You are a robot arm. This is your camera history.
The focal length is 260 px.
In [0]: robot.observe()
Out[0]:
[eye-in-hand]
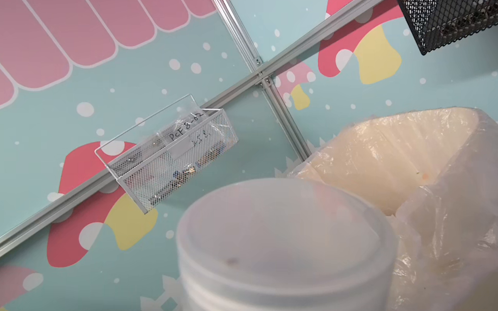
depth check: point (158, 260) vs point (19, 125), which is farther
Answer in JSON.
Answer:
{"value": "point (158, 260)"}
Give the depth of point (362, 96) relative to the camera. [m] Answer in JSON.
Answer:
{"value_m": 0.620}
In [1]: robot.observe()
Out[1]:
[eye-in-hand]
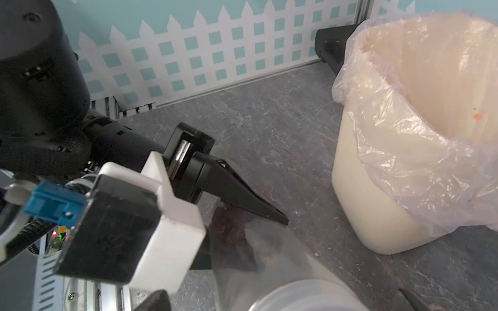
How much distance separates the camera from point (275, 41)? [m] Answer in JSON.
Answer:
{"value_m": 0.741}
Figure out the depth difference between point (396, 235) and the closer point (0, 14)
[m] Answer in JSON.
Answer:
{"value_m": 0.187}
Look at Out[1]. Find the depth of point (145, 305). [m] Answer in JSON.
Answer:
{"value_m": 0.088}
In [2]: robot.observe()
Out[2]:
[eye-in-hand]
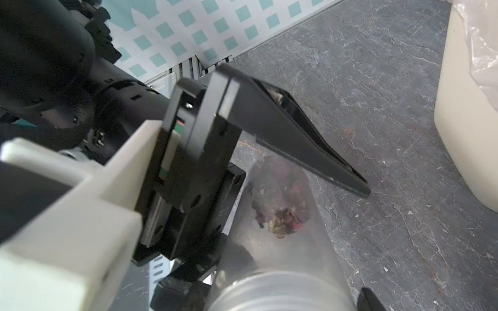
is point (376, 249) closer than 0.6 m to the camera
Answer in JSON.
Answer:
{"value": true}
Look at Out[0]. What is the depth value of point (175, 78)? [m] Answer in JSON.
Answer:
{"value_m": 0.724}
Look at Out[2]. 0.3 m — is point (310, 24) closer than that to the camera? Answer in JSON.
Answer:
{"value": false}
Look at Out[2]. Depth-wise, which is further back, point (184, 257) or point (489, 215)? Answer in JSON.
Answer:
{"value": "point (489, 215)"}
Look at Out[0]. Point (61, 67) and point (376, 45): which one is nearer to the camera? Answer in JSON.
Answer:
{"value": "point (376, 45)"}
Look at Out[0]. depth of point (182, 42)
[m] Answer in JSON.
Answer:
{"value_m": 0.741}
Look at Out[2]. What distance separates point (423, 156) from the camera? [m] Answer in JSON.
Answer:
{"value_m": 0.341}
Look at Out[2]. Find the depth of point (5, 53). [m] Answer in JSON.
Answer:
{"value_m": 0.126}
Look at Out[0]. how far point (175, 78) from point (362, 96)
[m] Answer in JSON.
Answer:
{"value_m": 0.489}
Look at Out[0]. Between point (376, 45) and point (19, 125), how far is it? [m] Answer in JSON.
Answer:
{"value_m": 0.746}
